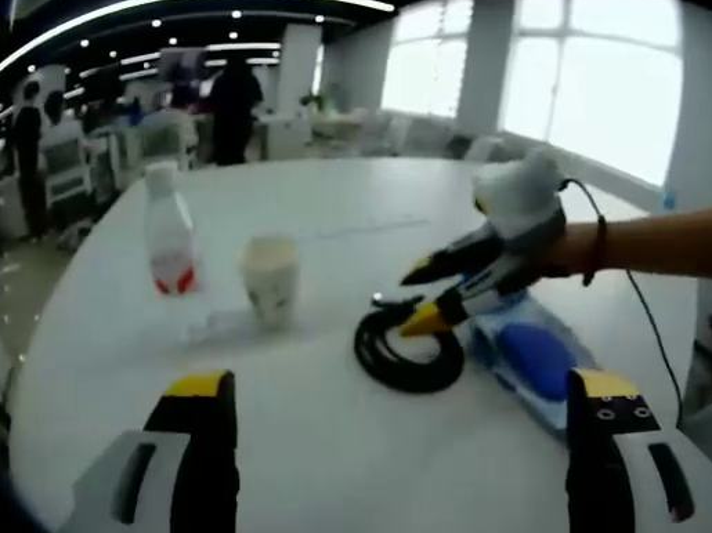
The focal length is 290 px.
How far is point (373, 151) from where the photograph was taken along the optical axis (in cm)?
251.9

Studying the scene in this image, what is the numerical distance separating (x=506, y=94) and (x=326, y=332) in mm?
2963

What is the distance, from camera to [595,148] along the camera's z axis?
160.5 cm

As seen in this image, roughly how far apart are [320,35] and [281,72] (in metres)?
1.063

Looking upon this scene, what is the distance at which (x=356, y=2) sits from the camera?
9.438 feet

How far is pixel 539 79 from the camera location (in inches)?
73.08

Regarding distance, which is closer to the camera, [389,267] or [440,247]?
[389,267]

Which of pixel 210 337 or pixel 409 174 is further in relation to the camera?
pixel 409 174

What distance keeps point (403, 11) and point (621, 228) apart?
4.839m

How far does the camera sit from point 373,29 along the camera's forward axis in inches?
150.09

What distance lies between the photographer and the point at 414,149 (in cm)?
238.9

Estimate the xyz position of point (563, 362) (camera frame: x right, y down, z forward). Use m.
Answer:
(0.217, 0.108, 0.245)

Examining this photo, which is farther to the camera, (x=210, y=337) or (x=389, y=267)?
(x=389, y=267)

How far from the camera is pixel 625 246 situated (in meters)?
0.194

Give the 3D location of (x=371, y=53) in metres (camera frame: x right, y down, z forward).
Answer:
(0.124, -3.581, 4.016)

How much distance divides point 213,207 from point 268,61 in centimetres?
587.8

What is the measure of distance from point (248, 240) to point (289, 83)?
5289 millimetres

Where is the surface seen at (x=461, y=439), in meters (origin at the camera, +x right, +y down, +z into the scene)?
(0.079, 0.143, 0.197)

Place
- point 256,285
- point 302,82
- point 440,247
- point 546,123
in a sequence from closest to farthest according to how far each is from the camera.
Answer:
point 256,285
point 440,247
point 546,123
point 302,82

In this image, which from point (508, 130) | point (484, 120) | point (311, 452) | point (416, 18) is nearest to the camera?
point (311, 452)

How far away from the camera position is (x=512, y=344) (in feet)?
0.899

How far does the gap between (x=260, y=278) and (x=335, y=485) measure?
0.184m

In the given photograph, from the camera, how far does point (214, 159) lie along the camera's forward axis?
229.3 cm
